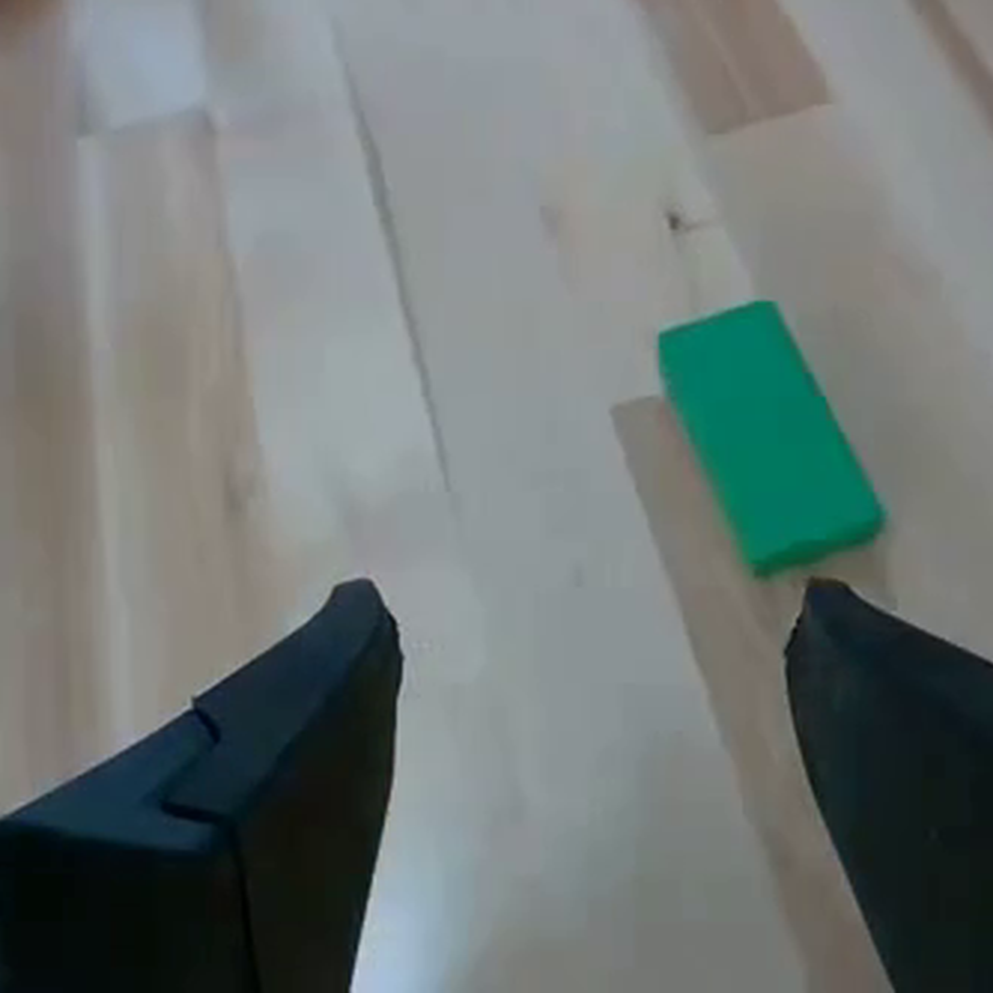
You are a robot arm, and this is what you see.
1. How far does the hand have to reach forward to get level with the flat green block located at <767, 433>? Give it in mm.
109 mm
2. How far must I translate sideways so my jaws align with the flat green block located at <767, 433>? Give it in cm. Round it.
right: 5 cm
